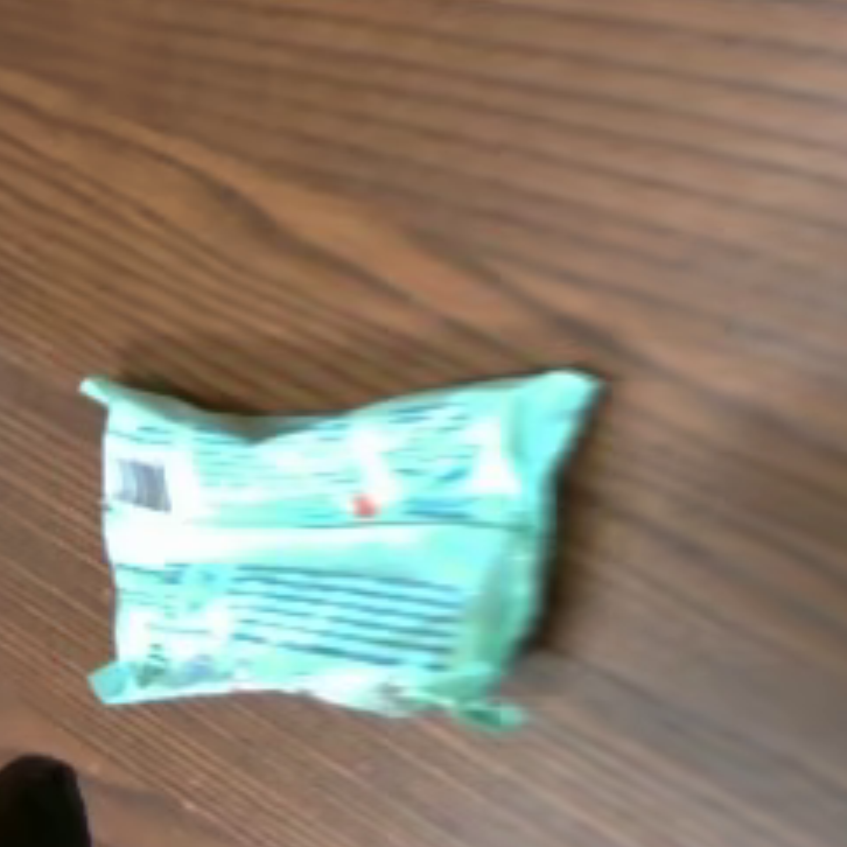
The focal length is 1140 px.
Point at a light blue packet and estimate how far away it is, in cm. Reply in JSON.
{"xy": [327, 544], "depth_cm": 23.8}
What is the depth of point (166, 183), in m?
0.27
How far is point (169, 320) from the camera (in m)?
0.28
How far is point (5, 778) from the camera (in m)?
0.09
